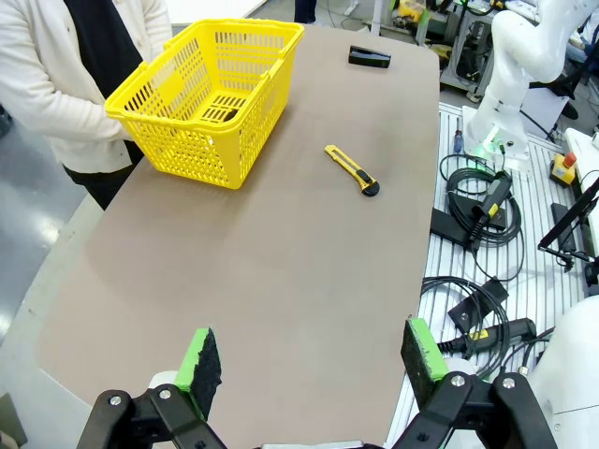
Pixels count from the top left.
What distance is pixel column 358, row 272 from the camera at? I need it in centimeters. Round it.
53 cm
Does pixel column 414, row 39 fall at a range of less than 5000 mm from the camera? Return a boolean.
true
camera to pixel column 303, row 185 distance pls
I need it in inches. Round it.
25 in
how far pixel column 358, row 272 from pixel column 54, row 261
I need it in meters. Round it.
1.75 m
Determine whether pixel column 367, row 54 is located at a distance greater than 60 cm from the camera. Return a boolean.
true
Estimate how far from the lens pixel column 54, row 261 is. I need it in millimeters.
1526 mm
